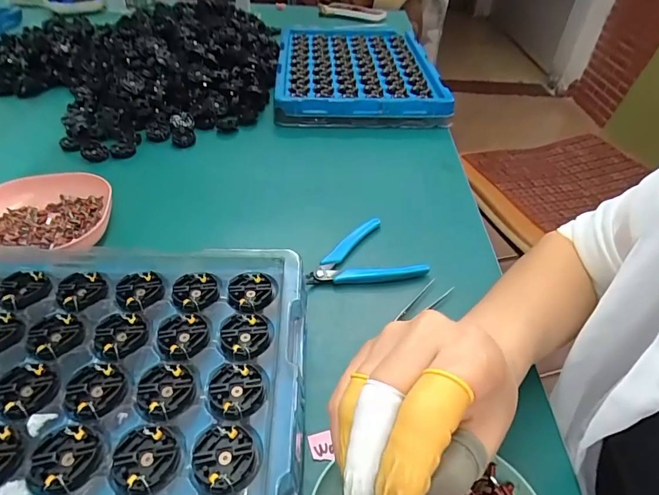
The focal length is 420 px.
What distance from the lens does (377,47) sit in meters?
0.813

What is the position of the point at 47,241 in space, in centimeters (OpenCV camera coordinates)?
(-28.0, -0.6, 41.8)

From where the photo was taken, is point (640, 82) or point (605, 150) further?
point (605, 150)

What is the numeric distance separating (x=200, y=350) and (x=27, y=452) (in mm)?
96

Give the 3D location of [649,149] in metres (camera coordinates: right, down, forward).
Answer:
(0.761, -0.234, 1.002)

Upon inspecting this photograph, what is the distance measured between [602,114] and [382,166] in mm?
2324

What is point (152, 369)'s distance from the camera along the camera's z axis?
0.249 m

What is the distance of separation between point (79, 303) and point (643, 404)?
0.346 metres

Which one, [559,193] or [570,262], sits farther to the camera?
[559,193]

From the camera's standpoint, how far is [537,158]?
3.624 feet

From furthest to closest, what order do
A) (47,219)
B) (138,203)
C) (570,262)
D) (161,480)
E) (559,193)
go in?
(559,193)
(138,203)
(47,219)
(570,262)
(161,480)

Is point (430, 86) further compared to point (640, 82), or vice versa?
point (640, 82)

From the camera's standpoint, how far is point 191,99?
2.057 ft

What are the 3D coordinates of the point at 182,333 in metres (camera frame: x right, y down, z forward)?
(-0.095, 0.056, 0.273)

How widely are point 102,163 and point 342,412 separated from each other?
1.676ft

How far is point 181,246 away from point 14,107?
375 mm

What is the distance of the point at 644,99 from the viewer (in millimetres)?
991

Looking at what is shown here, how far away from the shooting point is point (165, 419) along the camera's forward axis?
230mm

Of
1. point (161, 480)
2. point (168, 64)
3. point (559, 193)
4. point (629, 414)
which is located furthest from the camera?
point (559, 193)

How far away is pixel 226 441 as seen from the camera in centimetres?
22.2

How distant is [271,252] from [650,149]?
1086mm

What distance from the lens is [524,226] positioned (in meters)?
0.909

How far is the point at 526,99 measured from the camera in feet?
8.096
